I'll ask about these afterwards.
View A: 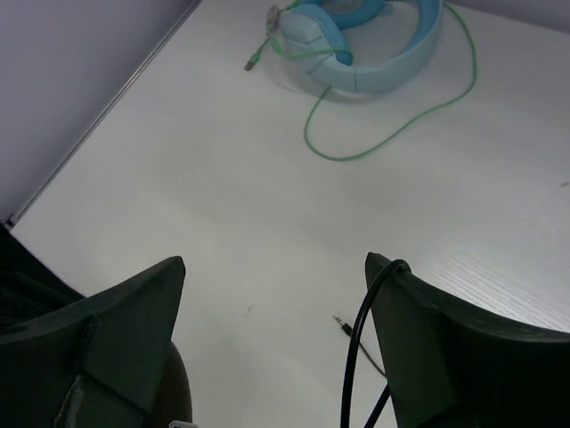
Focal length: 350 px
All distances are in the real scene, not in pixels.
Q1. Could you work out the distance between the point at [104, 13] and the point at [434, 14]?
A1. About 0.522 meters.

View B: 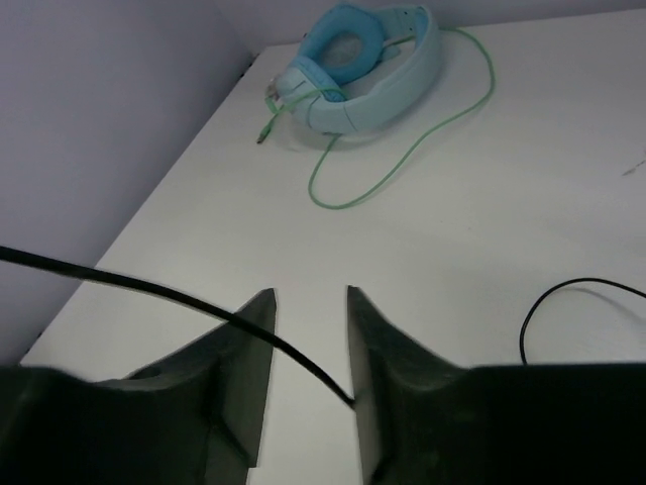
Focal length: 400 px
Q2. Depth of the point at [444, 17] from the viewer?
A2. Its depth is about 0.493 meters.

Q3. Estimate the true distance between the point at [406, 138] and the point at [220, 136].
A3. Straight line: 0.358 meters.

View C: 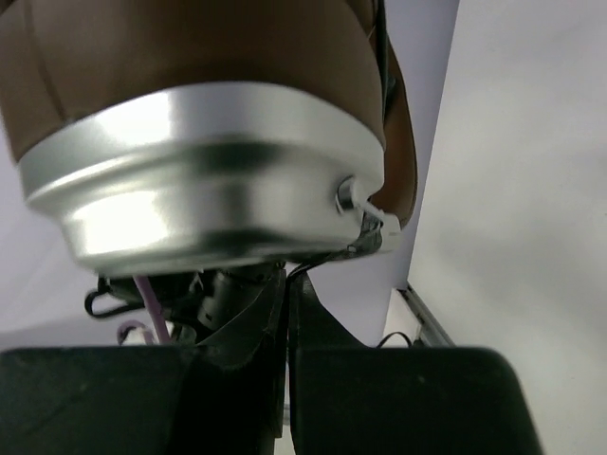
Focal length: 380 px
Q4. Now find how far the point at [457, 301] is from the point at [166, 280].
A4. They're about 0.354 meters apart.

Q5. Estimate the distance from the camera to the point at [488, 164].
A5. The point at [488, 164] sits about 0.417 meters away.

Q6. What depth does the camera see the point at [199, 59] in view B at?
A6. Estimated at 0.751 meters.

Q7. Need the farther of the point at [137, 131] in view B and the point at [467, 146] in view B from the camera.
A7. It would be the point at [137, 131] in view B.

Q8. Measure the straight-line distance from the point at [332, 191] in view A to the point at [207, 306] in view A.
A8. They're about 0.214 meters apart.

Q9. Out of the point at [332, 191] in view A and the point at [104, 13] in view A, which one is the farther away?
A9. The point at [104, 13] in view A sits farther back.

